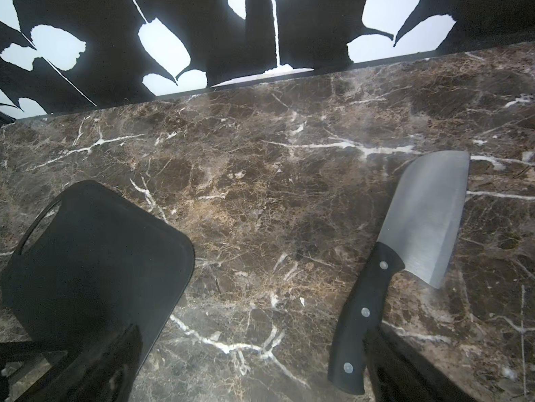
fingertips to the knife at pixel column 416, row 239 under 50 cm? (yes/no)
yes
